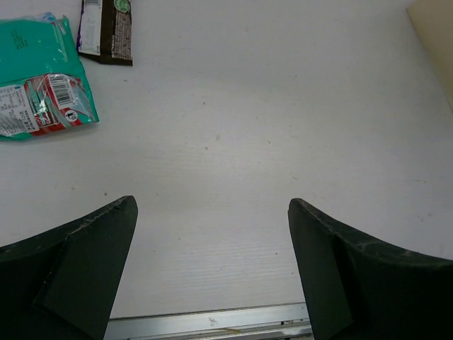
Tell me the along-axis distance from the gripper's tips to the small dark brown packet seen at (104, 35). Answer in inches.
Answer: 8.9
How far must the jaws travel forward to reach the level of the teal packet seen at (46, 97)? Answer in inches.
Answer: 6.0
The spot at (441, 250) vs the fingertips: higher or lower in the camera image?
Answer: Lower.
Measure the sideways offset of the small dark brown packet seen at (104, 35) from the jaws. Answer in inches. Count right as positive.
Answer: -4.9
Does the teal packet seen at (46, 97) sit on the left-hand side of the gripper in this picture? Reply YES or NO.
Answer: YES.
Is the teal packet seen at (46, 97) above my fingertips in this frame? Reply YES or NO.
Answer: YES.
